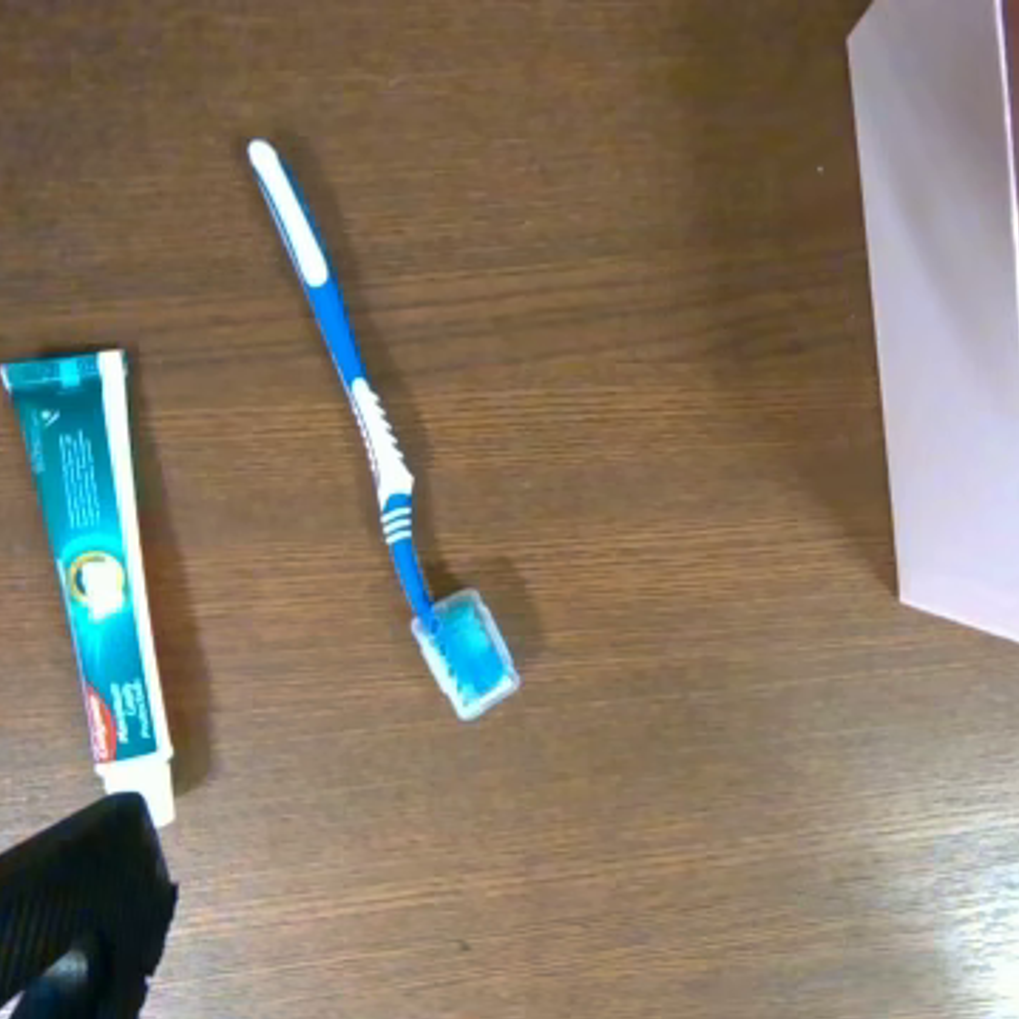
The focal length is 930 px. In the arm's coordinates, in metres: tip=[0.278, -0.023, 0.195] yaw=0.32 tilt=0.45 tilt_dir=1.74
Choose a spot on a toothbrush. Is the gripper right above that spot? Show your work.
Toothbrush: at (461, 642)
Spot straight below the gripper: (566, 611)
Error right in the picture ≈ -0.033 m
Error up in the picture ≈ -0.009 m
Picture right, in the arm's axes = (cos(yaw), sin(yaw)) = (cos(0.32), sin(0.32)) = (0.949, 0.315)
Picture up, in the arm's axes = (-sin(yaw), cos(yaw)) = (-0.315, 0.949)
Move = error right × picture right + error up × picture up = -0.033 × (0.949, 0.315) + (-0.009) × (-0.315, 0.949) = (-0.028, -0.019) m
Goal = tip + move = (0.278, -0.023) + (-0.028, -0.019) = (0.250, -0.042) m
Length of the move = √((-0.028)² + (-0.019)²) = 0.034 m
Lined up (within 0.02 m)? 0.034 ≥ 0.02, so no
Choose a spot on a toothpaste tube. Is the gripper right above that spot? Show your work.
Toothpaste tube: at (69, 395)
Spot straight below the gripper: (566, 611)
Error right in the picture ≈ -0.151 m
Error up in the picture ≈ 0.066 m
Picture right, in the arm's axes = (cos(yaw), sin(yaw)) = (cos(0.32), sin(0.32)) = (0.949, 0.315)
Picture up, in the arm's axes = (-sin(yaw), cos(yaw)) = (-0.315, 0.949)
Move = error right × picture right + error up × picture up = -0.151 × (0.949, 0.315) + 0.066 × (-0.315, 0.949) = (-0.164, 0.015) m
Goal = tip + move = (0.278, -0.023) + (-0.164, 0.015) = (0.114, -0.008) m
Length of the move = √((-0.164)² + 0.015²) = 0.165 m
Lined up (within 0.02 m)? 0.165 ≥ 0.02, so no
